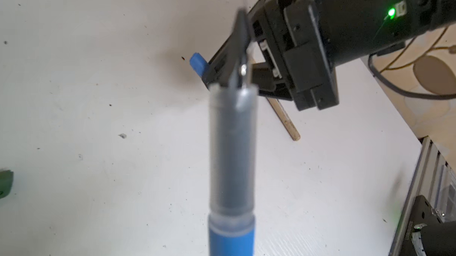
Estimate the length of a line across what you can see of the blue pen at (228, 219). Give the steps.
True span ≈ 1.1 cm
Edge pixels: (208, 219), (254, 220)
Span in pixels = √((254 − 208)² + (220 − 219)²) = 46 px
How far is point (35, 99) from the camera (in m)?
0.205
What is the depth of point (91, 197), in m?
0.200
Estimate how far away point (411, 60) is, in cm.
56.5
